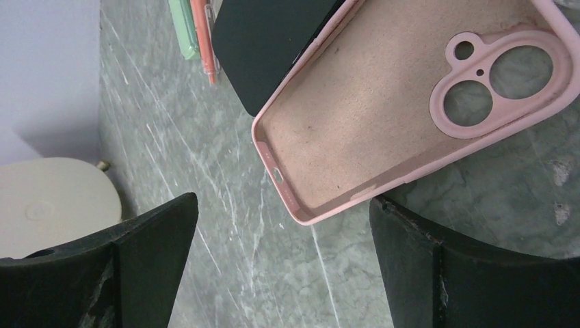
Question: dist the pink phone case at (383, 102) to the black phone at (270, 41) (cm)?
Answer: 7.4 cm

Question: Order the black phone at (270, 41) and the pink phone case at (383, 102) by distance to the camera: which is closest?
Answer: The pink phone case

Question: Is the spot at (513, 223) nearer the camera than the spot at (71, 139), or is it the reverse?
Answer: The spot at (513, 223)

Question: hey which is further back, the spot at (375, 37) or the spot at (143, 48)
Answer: The spot at (143, 48)

